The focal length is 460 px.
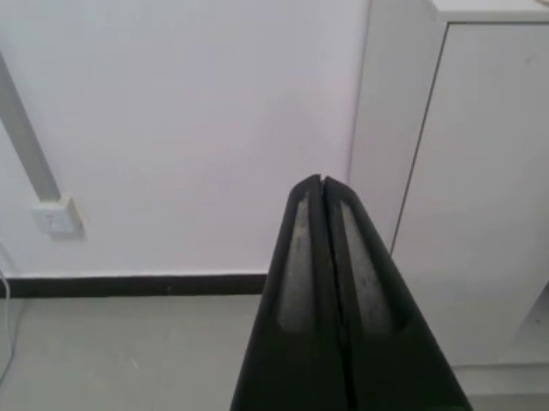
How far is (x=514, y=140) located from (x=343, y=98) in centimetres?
34.3

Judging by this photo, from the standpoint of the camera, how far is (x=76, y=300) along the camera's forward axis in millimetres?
1106

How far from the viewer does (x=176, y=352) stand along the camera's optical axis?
103.2cm

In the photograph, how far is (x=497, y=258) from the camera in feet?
2.176

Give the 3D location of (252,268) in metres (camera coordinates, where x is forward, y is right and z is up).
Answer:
(1.088, -0.056, -0.150)

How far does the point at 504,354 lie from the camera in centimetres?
91.0

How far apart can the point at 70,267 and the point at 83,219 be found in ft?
0.527

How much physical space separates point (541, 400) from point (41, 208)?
3.754ft

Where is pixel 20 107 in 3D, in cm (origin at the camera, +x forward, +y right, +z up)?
(78.9, -43.6, 16.8)

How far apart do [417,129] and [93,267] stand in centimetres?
83.1

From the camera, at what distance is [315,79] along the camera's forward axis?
78.0 centimetres

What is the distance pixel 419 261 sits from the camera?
0.654 meters

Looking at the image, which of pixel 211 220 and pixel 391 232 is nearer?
pixel 391 232

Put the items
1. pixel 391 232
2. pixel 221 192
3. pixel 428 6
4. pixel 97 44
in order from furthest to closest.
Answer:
pixel 221 192 → pixel 97 44 → pixel 391 232 → pixel 428 6

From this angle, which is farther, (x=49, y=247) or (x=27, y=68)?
(x=49, y=247)

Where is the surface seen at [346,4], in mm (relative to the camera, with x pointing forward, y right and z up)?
(703, 108, 308)

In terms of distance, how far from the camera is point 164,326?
1.074 m

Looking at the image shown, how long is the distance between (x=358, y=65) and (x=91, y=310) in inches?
32.29

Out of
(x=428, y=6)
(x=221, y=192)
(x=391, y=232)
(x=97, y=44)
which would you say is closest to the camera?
(x=428, y=6)

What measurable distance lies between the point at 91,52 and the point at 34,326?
2.200 feet

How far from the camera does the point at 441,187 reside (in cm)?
55.9

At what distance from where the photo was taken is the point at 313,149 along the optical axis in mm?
869

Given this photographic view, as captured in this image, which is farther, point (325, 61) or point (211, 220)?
point (211, 220)
